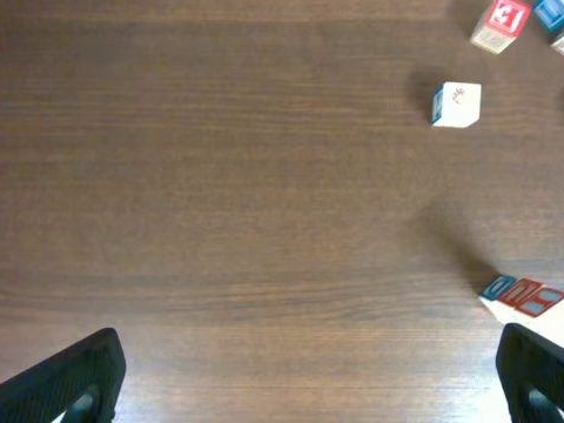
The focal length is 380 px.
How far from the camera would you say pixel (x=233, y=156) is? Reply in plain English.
Maybe 35.2 cm.
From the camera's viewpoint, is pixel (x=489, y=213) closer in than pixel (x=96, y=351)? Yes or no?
no
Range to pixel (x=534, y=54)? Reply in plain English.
Pixel (x=534, y=54) sits about 33.2 cm away.
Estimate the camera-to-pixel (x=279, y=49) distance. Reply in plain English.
Maybe 35.2 cm.
